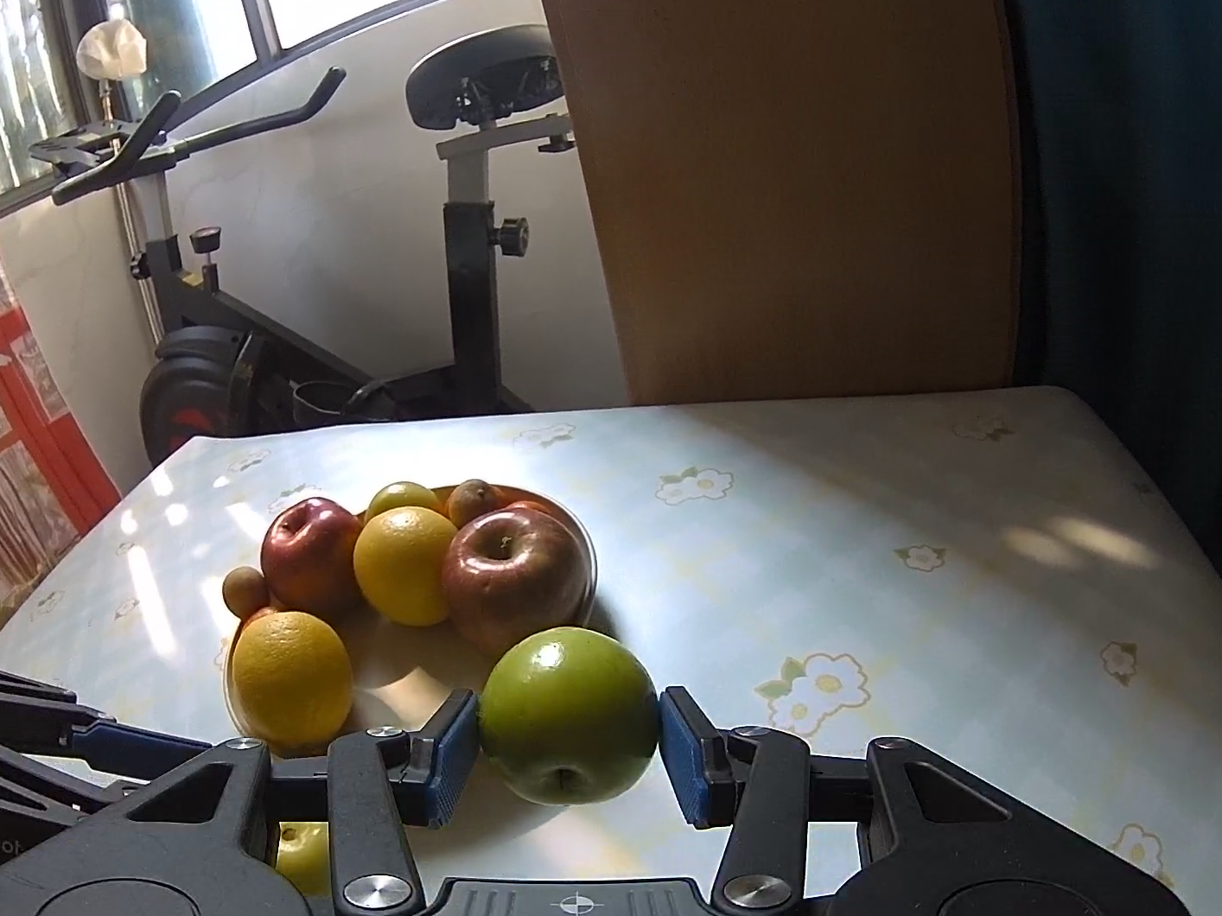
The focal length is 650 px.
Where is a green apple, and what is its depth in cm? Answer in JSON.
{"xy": [567, 705], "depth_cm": 12.5}
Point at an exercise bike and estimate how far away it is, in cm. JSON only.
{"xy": [232, 374], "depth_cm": 95.5}
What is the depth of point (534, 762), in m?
0.13
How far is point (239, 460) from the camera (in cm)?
59.1
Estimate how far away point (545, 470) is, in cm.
43.0
